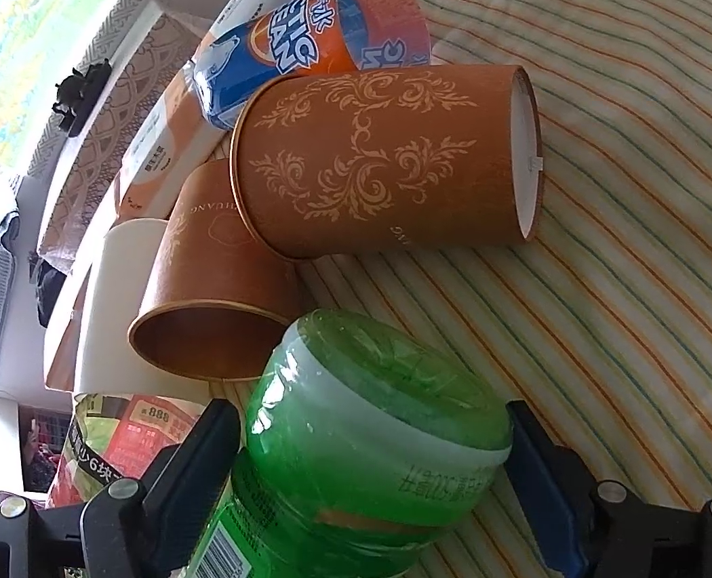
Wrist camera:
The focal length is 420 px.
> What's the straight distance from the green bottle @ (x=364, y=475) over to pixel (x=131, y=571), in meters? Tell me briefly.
As the crow flies, the green bottle @ (x=364, y=475) to pixel (x=131, y=571) is 0.049 meters.
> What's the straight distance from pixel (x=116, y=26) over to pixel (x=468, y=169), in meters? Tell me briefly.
As the crow flies, pixel (x=116, y=26) to pixel (x=468, y=169) is 1.645 meters.
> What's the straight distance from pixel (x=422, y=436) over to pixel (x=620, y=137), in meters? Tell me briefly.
As the crow flies, pixel (x=422, y=436) to pixel (x=620, y=137) is 0.110 meters.
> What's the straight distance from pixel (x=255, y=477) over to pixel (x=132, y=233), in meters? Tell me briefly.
As the crow flies, pixel (x=255, y=477) to pixel (x=132, y=233) is 0.159 meters.
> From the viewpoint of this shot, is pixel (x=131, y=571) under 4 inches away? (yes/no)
Yes
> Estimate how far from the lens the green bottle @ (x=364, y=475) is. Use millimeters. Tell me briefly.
The z-distance from the camera to the green bottle @ (x=364, y=475) is 78 millimeters.
